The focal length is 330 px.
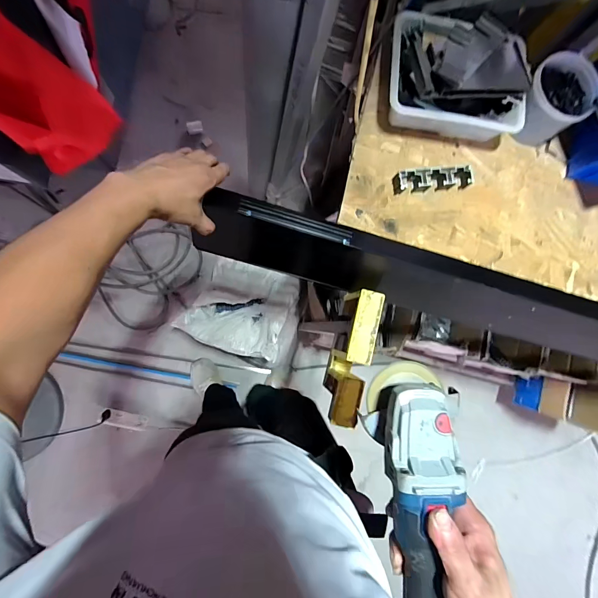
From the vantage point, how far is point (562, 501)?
1578 millimetres

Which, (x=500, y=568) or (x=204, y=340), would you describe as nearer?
(x=500, y=568)

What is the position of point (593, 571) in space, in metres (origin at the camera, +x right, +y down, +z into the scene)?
(1.379, 1.275, 1.547)

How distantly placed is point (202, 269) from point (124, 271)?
313 mm

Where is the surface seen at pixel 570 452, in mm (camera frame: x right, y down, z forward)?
(1288, 729, 1568)

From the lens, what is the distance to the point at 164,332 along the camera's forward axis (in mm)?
1376

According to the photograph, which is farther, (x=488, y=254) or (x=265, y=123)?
(x=265, y=123)

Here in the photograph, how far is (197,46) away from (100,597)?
177.5cm

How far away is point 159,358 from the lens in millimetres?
1363

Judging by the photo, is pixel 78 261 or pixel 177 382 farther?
pixel 177 382

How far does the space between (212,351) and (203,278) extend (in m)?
0.319

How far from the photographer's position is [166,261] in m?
1.416

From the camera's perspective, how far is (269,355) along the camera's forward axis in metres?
1.125

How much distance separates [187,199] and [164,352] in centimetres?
108.4

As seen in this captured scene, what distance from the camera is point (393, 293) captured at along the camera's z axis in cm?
74.4

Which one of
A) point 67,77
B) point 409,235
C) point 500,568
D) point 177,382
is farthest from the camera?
point 177,382

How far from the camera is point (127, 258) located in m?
1.383

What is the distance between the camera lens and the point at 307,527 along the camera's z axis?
0.324m

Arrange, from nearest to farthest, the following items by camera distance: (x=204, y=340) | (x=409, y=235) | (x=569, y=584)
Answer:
(x=409, y=235), (x=204, y=340), (x=569, y=584)

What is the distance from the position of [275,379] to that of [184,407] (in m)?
0.388

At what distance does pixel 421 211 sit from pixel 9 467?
0.614 m

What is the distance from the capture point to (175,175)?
1.335 feet

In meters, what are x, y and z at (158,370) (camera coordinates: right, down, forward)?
(-0.579, 0.293, 1.363)
